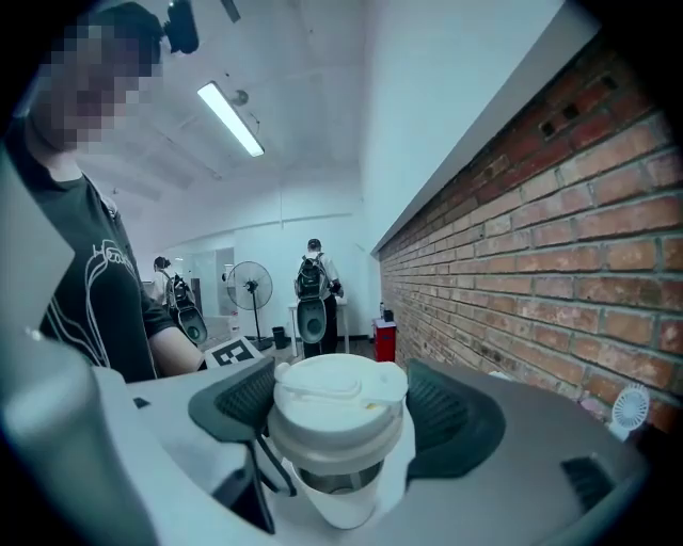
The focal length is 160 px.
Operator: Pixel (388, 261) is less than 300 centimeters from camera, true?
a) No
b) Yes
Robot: b
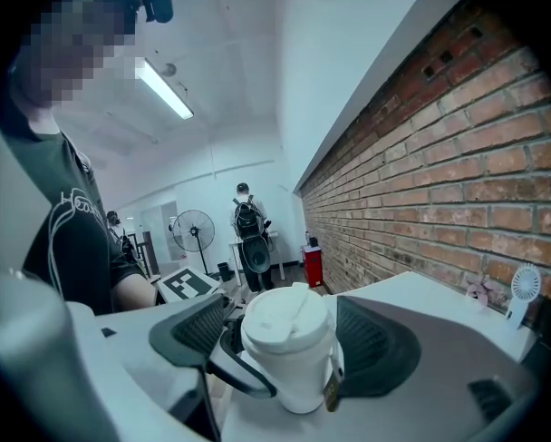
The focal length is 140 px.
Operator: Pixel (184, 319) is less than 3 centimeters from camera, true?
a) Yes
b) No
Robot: b
